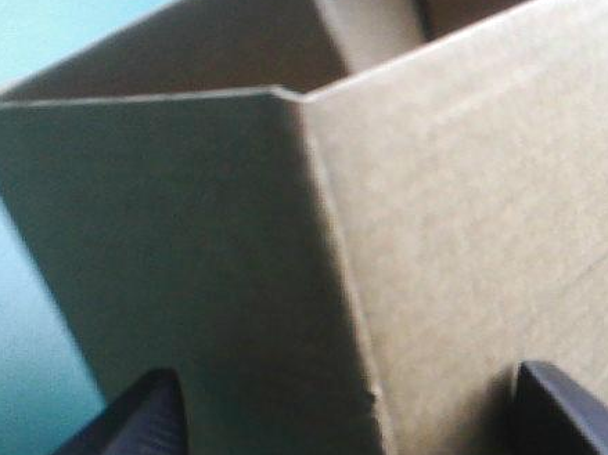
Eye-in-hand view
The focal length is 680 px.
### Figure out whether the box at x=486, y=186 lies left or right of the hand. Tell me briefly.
For the box at x=486, y=186, it's right.

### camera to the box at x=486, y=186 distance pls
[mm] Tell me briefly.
Estimated at 108 mm.

